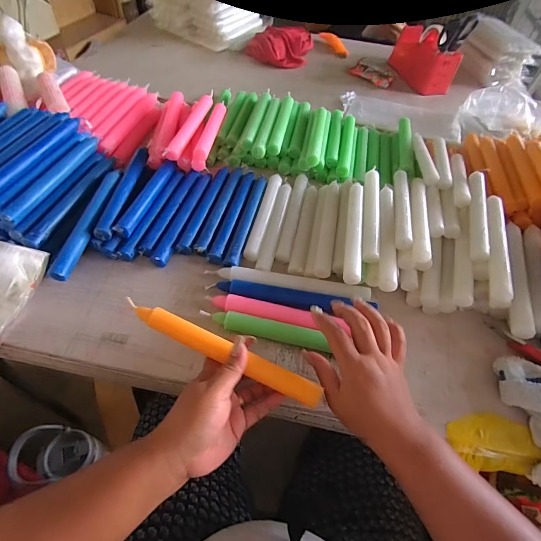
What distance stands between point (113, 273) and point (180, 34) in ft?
2.921

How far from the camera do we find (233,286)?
1.414 feet

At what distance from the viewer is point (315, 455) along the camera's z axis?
541 millimetres

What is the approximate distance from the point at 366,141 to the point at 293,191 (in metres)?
0.240

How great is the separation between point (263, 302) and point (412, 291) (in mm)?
203

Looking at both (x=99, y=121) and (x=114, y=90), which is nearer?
(x=99, y=121)

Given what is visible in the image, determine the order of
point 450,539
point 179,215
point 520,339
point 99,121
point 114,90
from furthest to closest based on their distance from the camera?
point 114,90 → point 99,121 → point 179,215 → point 520,339 → point 450,539

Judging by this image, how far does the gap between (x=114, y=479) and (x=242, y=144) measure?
0.500 m

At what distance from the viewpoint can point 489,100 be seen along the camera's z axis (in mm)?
728

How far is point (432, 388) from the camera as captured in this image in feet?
1.279

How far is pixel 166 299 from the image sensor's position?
433mm

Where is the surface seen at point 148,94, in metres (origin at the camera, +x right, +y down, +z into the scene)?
(-0.258, -0.372, 0.707)

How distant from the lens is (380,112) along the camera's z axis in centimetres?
78.2

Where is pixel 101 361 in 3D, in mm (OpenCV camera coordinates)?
(-197, 105, 389)

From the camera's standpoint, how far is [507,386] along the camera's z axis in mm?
378

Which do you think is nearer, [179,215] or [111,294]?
[111,294]

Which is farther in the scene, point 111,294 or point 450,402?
point 111,294

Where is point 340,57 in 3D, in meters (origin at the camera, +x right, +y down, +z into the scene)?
(0.210, -0.637, 1.003)

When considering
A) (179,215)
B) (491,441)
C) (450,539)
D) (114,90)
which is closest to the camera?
(450,539)

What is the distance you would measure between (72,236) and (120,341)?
16.0 centimetres

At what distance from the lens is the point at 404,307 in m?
0.453

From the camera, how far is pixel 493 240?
44.7cm

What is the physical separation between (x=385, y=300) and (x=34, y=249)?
18.43 inches
